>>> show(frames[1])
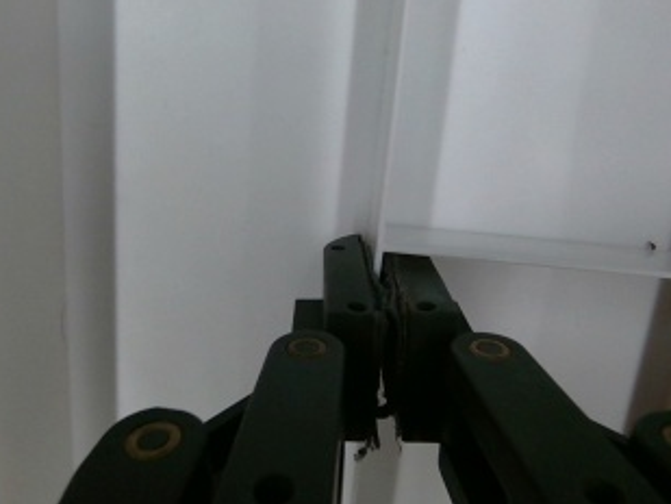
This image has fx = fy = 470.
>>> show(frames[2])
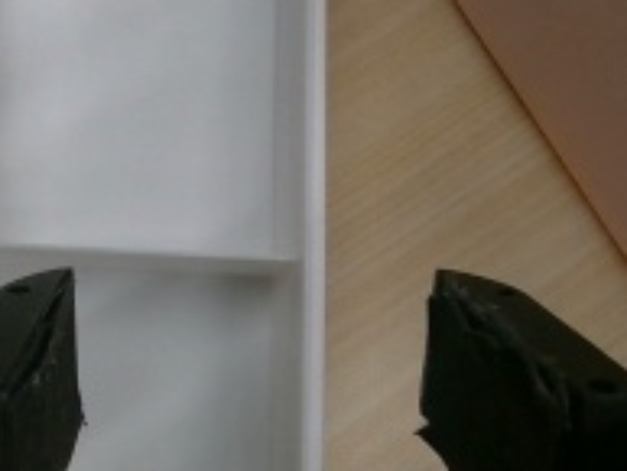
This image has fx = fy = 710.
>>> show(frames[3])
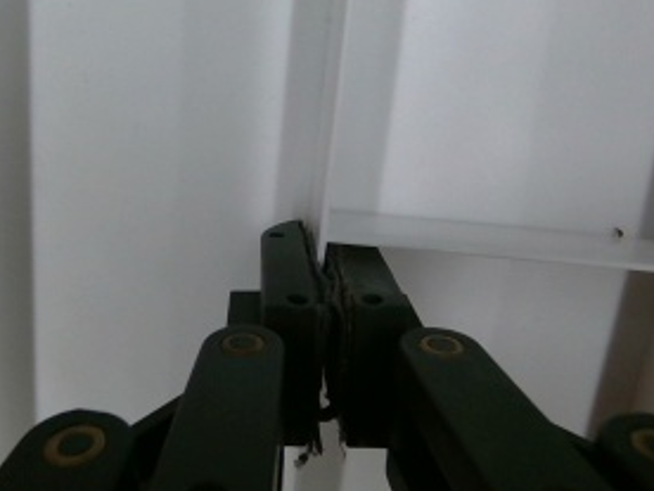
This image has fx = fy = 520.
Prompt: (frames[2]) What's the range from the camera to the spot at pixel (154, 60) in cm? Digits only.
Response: 18.3

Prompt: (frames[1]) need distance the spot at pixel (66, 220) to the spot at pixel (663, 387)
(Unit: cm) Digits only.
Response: 21.9

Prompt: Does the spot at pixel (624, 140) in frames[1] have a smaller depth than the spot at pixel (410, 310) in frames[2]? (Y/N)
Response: Y.

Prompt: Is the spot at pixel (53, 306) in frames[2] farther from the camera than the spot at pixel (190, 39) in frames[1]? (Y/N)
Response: N.

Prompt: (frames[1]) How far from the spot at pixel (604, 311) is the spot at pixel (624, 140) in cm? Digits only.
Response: 5.8

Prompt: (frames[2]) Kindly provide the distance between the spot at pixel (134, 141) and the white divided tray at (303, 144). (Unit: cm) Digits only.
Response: 4.5

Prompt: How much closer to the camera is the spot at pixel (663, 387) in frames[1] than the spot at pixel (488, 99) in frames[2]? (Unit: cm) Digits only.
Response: 4.0

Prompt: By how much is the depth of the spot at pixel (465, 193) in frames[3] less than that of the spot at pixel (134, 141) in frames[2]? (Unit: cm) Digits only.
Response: 2.5

